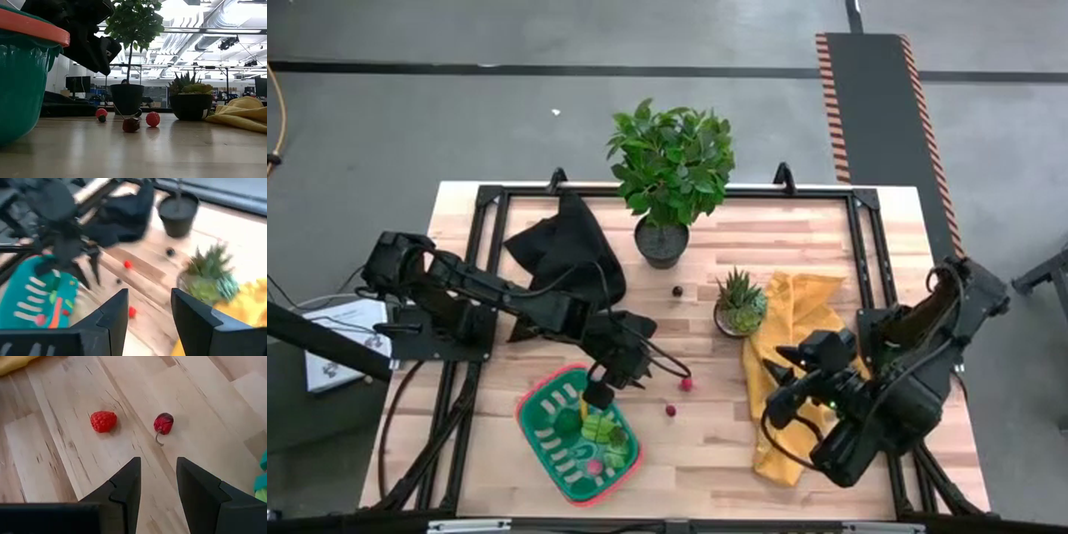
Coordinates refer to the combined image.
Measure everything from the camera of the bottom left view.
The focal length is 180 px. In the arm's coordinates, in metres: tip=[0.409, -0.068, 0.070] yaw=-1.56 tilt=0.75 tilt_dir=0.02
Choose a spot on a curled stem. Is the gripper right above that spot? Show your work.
Curled stem: pixel (156, 440)
Spot straight below the gripper: (156, 485)
Gap right in the picture ≈ 0.002 m
Gap up in the picture ≈ 0.047 m
Picture right, in the arm's axes = (cos(yaw), sin(yaw)) = (cos(-1.56), sin(-1.56)) = (0.011, -1.000)
Picture up, in the arm's axes = (-sin(yaw), cos(yaw)) = (1.000, 0.011)
Move = gap right × picture right + gap up × picture up = 0.002 × (0.011, -1.000) + 0.047 × (1.000, 0.011) = (0.047, -0.001) m
Target = tip + move = (0.409, -0.068) + (0.047, -0.001) = (0.456, -0.069) m
Length of the move = √(0.047² + (-0.001)²) = 0.047 m
Lined up (within 0.02 m)? 0.047 ≥ 0.02, so no
